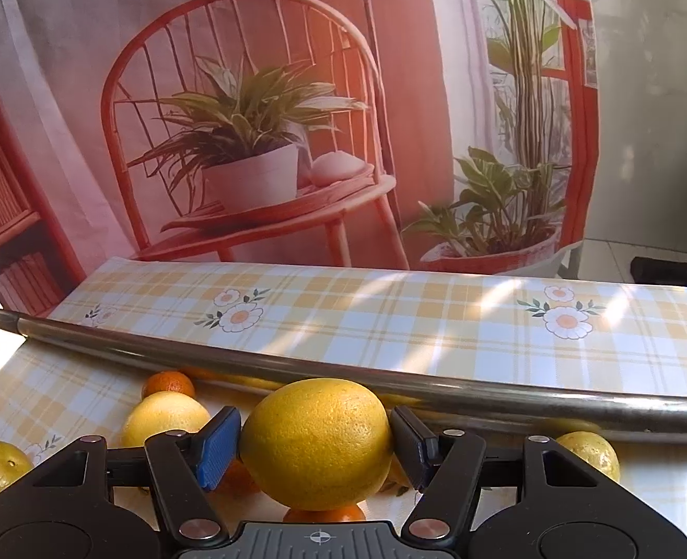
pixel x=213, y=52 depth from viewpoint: 441 mm
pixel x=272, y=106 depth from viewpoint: 504 mm
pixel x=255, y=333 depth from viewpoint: 307 mm
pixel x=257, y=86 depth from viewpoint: 483 mm
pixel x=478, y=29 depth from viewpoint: 514 mm
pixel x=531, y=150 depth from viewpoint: 654 mm
